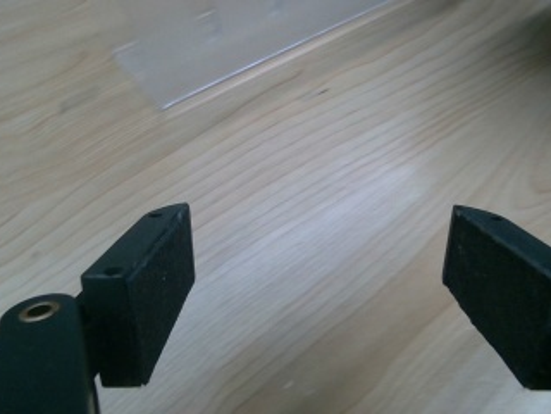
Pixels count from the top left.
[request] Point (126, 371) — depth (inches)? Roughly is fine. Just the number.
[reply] 3
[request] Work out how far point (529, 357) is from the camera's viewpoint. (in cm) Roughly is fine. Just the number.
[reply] 8
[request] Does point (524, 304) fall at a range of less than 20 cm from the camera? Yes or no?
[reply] yes
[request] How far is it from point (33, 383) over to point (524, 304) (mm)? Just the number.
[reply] 91
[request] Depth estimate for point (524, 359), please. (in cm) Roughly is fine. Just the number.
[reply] 8
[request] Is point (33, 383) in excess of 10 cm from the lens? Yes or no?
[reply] no
